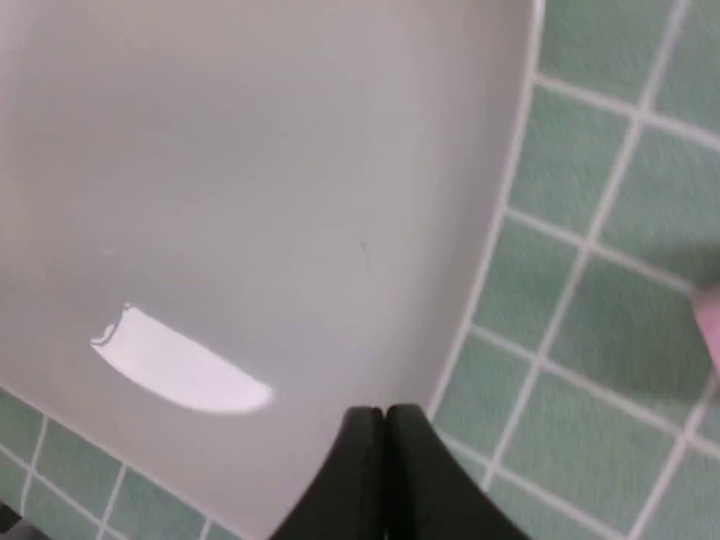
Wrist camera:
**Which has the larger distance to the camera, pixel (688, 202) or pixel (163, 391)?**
Pixel (163, 391)

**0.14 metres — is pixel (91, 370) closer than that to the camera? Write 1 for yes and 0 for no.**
0

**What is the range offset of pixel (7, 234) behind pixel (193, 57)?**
Approx. 0.051 metres

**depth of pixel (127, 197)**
Approx. 0.298 metres

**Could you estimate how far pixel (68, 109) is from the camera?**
Approx. 0.306 metres

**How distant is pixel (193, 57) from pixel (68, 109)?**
Approx. 0.071 metres

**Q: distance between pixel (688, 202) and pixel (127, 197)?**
Approx. 0.221 metres

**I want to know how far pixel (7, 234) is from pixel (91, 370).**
Approx. 0.078 metres

